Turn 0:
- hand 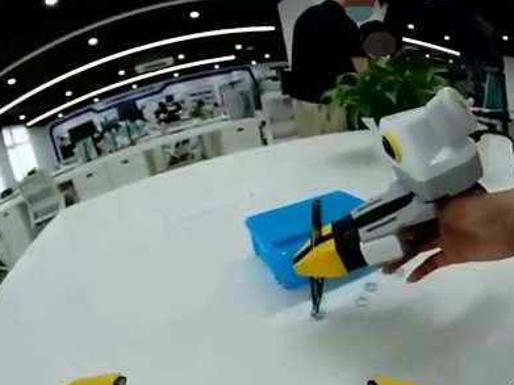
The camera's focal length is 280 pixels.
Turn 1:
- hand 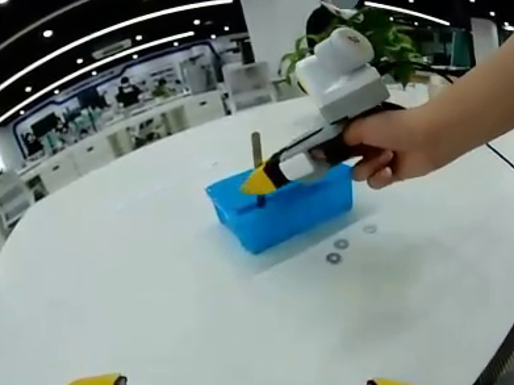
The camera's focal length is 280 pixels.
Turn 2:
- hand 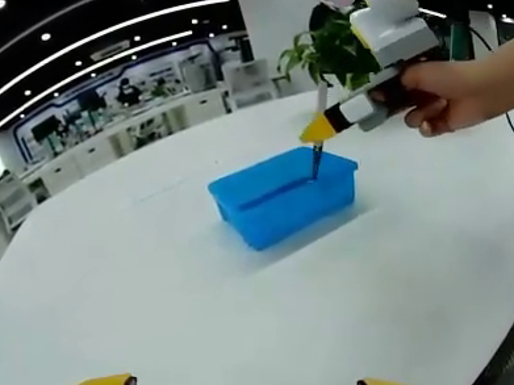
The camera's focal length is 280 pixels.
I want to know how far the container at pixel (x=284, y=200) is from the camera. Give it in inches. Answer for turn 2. 11.9
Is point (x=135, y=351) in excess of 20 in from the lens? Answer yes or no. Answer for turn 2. No.
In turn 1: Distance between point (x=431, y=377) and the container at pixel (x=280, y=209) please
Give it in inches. 8.8
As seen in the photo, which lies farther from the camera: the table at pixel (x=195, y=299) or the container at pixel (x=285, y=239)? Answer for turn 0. container
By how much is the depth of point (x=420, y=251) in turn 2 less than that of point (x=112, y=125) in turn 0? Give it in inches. 187.0
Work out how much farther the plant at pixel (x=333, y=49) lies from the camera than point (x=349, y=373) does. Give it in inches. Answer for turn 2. 19.4
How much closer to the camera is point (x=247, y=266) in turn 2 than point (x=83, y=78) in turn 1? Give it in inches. 161.9
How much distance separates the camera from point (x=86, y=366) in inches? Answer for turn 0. 8.8
